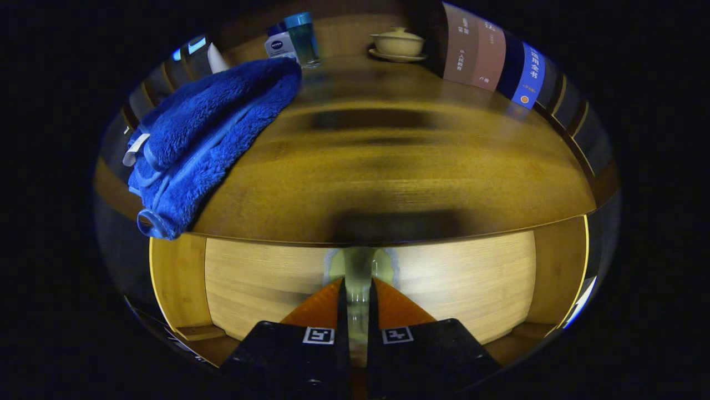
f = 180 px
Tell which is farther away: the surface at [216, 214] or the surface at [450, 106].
The surface at [450, 106], I'd say.
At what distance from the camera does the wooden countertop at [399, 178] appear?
Around 82 millimeters.
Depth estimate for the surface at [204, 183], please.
Estimated at 75 millimeters.
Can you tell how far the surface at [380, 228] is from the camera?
Around 74 millimeters.
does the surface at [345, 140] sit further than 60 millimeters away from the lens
yes
